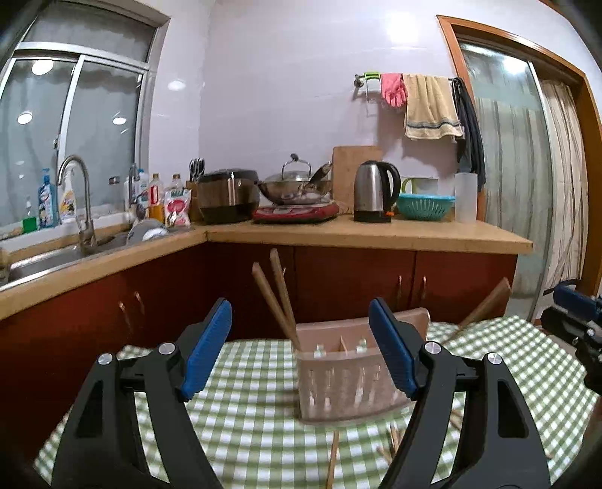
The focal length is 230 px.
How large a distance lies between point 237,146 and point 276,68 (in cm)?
57.6

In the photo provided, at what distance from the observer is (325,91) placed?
3.581ft

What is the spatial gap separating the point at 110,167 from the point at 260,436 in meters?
1.47

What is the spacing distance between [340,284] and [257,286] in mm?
296

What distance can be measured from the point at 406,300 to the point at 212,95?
169.6 centimetres

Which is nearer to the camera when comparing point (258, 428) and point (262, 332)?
point (258, 428)

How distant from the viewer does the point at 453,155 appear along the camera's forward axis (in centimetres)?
94.2

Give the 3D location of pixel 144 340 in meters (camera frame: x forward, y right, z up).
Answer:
(0.534, -0.469, -0.290)

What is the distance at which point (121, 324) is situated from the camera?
46.6 cm

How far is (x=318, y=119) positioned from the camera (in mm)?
1144

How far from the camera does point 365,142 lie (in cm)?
109.3

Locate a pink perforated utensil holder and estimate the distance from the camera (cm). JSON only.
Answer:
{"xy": [341, 372], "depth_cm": 22.5}

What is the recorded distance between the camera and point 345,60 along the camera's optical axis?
3.286 ft

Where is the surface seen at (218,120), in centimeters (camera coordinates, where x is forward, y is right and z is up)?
(135.2, -56.4, 83.2)

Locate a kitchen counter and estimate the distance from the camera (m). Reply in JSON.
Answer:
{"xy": [358, 235], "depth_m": 0.636}

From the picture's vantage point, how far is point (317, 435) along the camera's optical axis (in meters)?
0.23

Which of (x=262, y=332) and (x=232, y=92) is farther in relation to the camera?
(x=232, y=92)

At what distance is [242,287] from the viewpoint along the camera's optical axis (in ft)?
2.72

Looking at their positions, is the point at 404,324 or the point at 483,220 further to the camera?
the point at 483,220

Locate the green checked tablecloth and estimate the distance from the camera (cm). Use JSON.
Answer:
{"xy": [245, 406], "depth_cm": 28.8}
